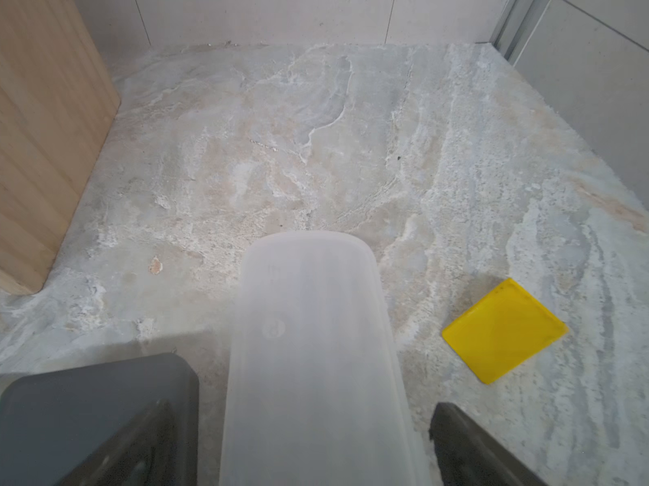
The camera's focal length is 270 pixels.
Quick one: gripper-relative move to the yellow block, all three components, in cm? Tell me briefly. Travel 9.7 centimetres right, 0.3 centimetres up and 4.0 centimetres forward.
